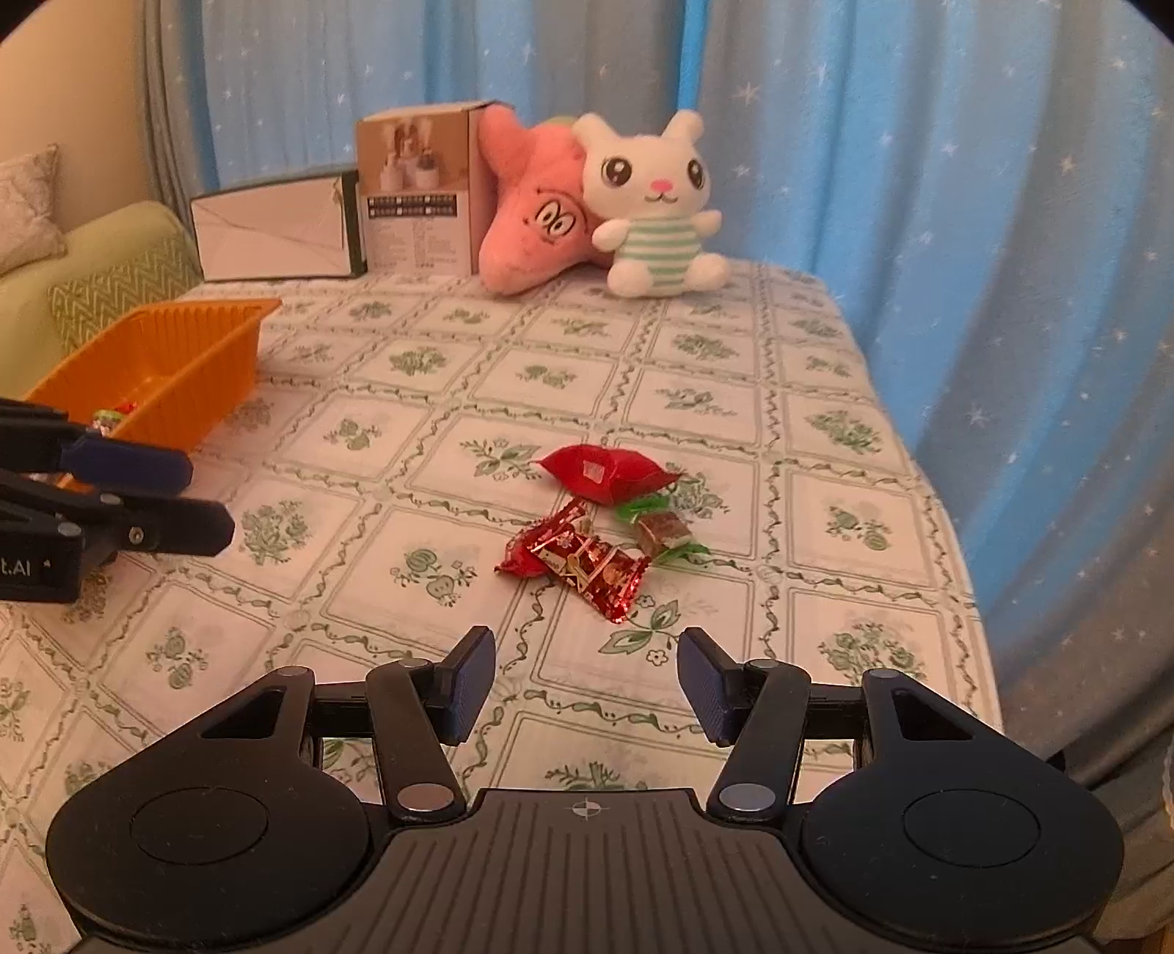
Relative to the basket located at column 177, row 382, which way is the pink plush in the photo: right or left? right
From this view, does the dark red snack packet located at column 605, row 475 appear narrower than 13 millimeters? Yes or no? no
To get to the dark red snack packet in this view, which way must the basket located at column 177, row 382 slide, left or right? right
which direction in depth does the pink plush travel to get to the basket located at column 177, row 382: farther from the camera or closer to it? closer
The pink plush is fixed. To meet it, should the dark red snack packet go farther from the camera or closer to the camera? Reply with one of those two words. farther
